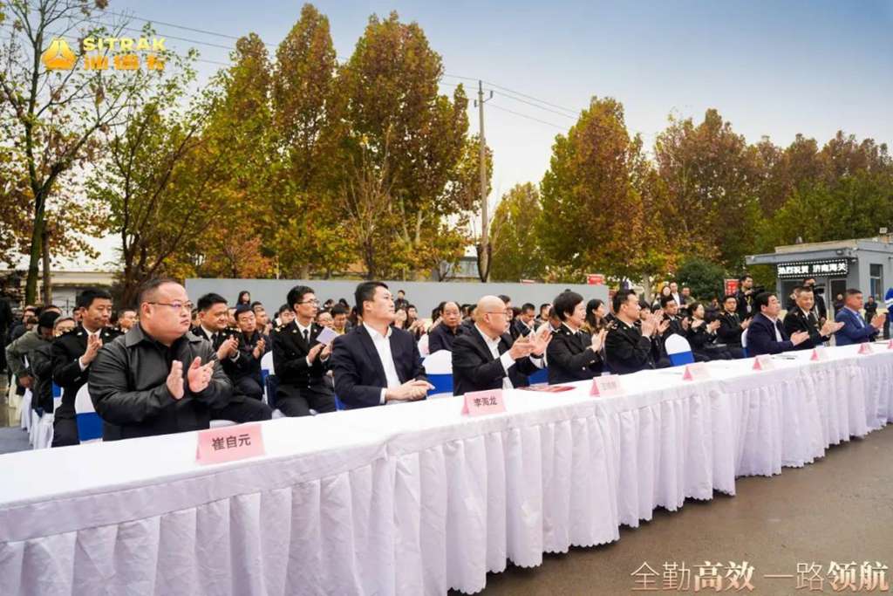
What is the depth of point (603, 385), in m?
3.193
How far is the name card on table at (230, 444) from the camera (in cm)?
194.6
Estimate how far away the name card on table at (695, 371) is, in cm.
381.1
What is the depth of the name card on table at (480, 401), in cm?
272.7
